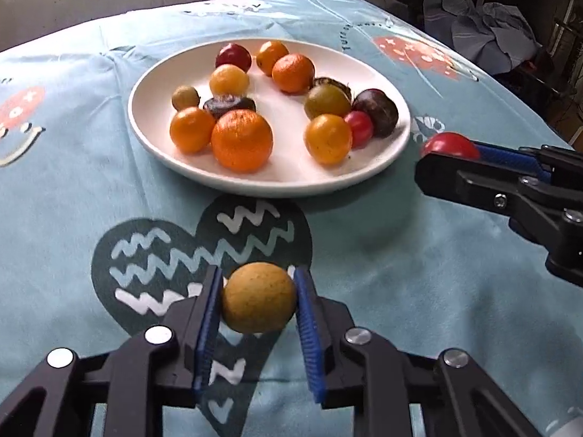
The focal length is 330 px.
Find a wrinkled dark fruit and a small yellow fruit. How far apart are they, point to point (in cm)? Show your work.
Wrinkled dark fruit: at (382, 110), depth ≈ 25.2 cm
Small yellow fruit: at (257, 298), depth ≈ 10.3 cm
Gap in the image plane ≈ 14.5 cm
Depth gap = 25.2 - 10.3 = 14.9 cm
Straight-line distance = √(gap in the image plane² + depth gap²) = √(14.5² + 14.9²) = 20.8 cm
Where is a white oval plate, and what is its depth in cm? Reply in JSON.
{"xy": [290, 173], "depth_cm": 25.0}
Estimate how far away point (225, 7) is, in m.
0.519
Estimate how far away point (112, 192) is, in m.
0.234
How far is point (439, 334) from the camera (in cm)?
16.6
